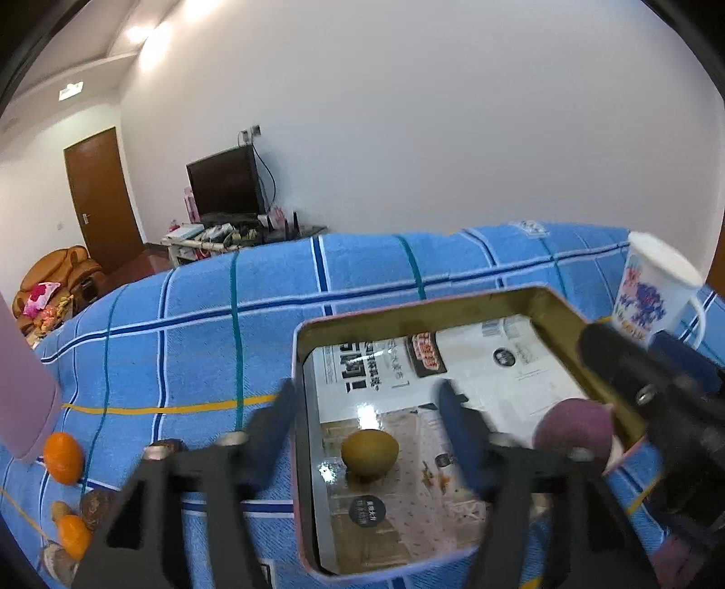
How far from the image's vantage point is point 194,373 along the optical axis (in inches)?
7.56

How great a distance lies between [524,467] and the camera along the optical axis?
0.061 metres

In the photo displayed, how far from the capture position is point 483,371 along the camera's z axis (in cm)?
18.8

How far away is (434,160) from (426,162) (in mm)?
40

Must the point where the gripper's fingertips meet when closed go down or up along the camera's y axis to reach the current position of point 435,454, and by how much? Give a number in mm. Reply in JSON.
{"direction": "down", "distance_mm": 47}

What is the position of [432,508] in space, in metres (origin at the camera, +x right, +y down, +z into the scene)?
(0.035, 0.102, 0.117)

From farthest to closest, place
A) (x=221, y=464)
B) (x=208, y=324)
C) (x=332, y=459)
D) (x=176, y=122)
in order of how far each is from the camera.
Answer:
(x=176, y=122) > (x=208, y=324) > (x=332, y=459) > (x=221, y=464)

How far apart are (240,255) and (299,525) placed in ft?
0.741

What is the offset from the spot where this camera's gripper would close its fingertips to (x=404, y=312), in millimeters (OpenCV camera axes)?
(28, -35, 61)

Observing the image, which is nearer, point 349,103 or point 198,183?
point 349,103

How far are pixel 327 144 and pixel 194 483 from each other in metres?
1.436

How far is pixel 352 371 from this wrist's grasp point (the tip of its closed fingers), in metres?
0.063

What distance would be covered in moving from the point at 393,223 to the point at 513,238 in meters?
1.088

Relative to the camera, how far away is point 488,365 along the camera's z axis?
0.628 ft

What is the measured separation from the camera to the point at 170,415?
169 mm

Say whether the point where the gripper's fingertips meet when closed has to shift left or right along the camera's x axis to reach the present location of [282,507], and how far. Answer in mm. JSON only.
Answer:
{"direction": "left", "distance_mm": 45}

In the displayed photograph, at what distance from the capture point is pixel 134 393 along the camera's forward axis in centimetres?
17.7

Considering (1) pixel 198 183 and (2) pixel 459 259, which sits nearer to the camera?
(2) pixel 459 259

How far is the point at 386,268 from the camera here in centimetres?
23.2

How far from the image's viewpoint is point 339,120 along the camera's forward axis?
3.546 ft

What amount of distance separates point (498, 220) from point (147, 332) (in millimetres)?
1177

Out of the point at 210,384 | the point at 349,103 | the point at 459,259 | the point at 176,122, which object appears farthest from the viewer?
the point at 176,122

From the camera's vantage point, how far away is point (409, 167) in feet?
3.528

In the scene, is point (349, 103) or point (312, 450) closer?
point (312, 450)

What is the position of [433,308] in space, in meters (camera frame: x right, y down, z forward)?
(0.049, -0.003, 0.195)

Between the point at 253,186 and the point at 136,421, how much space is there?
156.3cm

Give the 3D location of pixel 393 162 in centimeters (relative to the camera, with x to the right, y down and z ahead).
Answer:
(12.7, -66.0, 109.6)
